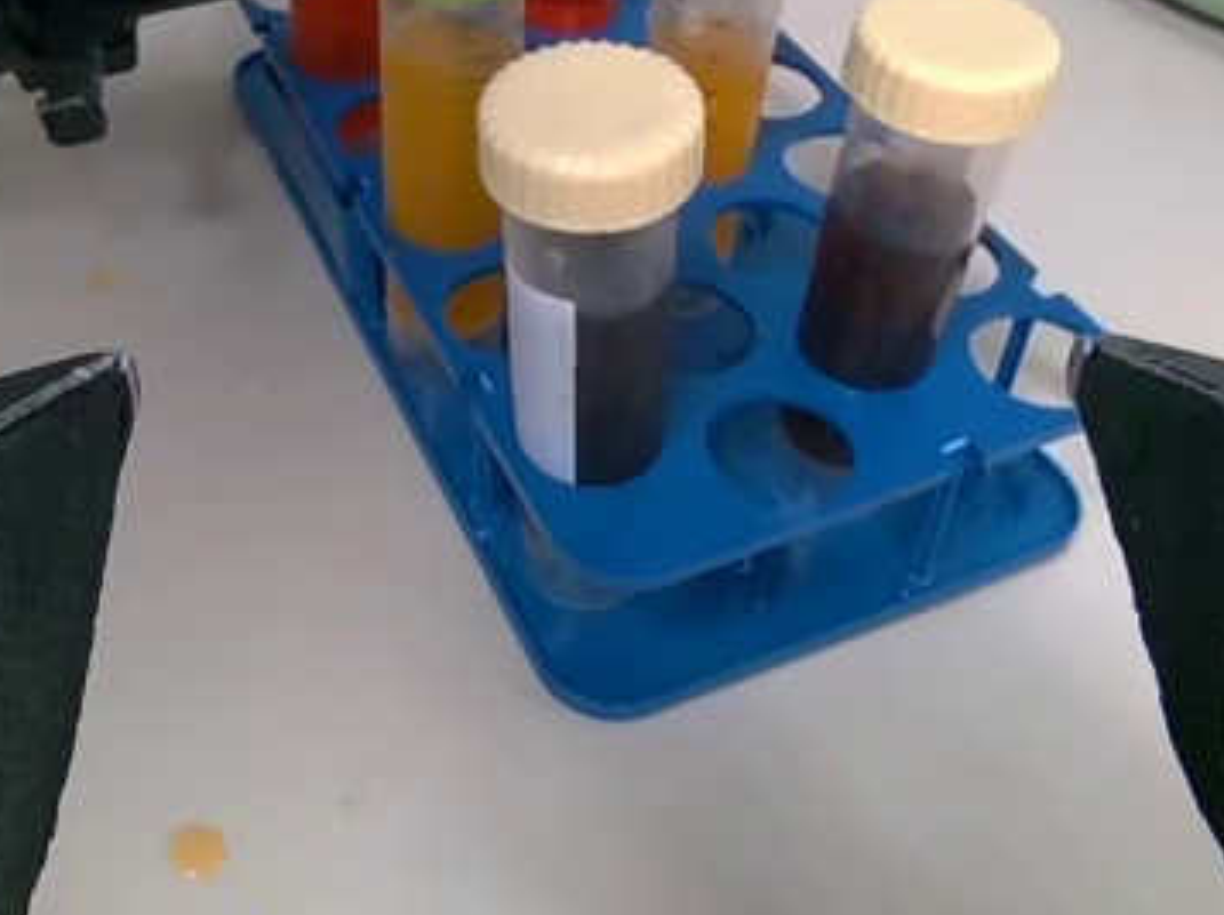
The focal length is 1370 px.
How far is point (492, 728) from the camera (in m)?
0.255
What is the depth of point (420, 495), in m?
0.297
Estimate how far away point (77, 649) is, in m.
0.087
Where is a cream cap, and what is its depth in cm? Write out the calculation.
Location: (591, 125)
Opposite edges: (481, 137), (704, 137)
Apparent size = 704 - 481 = 223 px
Physical size ~ 3.2 cm
Distance from the camera = focal length * physical size / apparent size = 1370 * 3.2 / 223 = 19.7 cm
